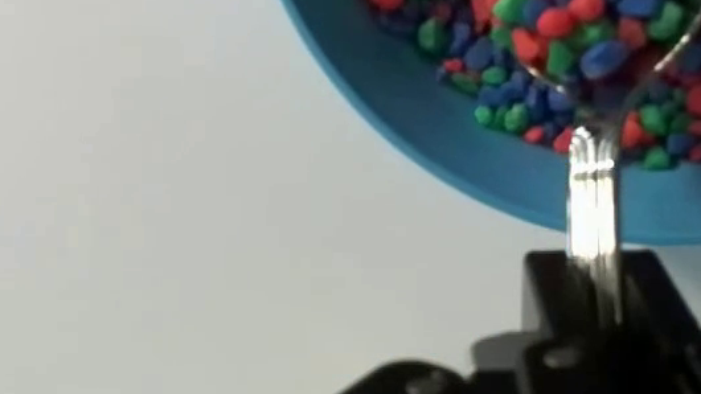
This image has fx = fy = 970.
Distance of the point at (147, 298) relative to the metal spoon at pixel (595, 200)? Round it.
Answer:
Estimated: 19 centimeters.
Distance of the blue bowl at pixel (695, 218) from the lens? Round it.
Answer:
That's 20 centimeters.
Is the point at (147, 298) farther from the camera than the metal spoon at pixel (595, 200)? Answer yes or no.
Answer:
Yes.
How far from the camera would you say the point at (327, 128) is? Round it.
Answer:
Somewhere near 29 centimeters.
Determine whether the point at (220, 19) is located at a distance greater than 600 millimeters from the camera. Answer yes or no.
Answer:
No.
